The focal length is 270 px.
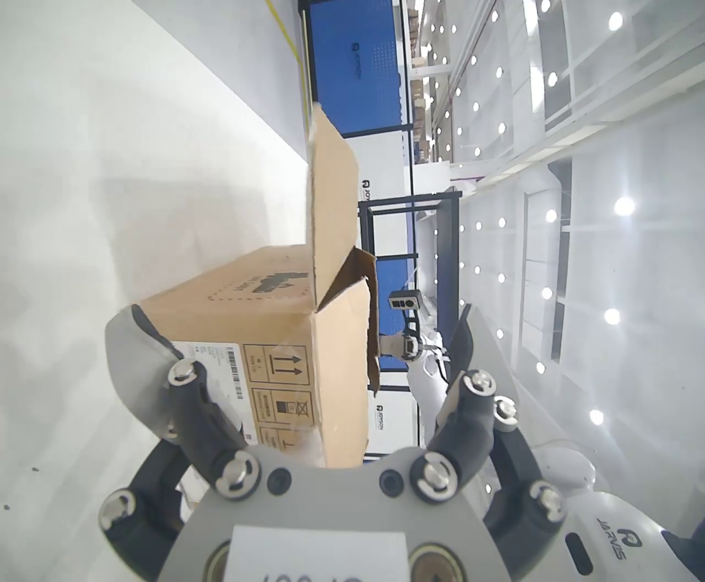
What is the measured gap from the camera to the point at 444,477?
0.053 m

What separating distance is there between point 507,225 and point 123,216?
6523mm

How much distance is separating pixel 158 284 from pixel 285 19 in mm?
3380

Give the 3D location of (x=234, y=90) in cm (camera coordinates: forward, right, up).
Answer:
(153.9, -61.9, 124.5)

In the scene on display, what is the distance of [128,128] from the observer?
0.209 meters

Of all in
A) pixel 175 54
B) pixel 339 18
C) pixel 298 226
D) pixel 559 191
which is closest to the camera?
pixel 175 54

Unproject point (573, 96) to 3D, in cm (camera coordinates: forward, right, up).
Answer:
(352.8, 349.4, 293.5)

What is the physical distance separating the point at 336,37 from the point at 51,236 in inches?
152.24

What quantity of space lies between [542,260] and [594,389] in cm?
227.2

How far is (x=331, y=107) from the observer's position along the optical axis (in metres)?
2.937

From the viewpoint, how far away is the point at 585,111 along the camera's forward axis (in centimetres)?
333.8

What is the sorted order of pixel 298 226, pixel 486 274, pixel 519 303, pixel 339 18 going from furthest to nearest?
1. pixel 486 274
2. pixel 519 303
3. pixel 339 18
4. pixel 298 226

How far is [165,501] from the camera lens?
73mm

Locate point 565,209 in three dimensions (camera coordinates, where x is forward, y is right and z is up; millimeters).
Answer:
(4230, 3846, 1457)

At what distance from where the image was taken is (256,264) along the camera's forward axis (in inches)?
12.53

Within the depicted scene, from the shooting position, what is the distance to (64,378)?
0.161 metres

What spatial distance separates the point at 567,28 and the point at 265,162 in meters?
5.714

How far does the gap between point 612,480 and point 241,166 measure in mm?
5731

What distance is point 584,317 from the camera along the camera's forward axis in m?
3.957

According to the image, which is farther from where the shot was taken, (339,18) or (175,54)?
(339,18)

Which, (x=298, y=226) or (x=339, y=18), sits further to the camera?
(x=339, y=18)

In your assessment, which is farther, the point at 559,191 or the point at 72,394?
the point at 559,191

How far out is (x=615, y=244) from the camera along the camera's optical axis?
3465 millimetres
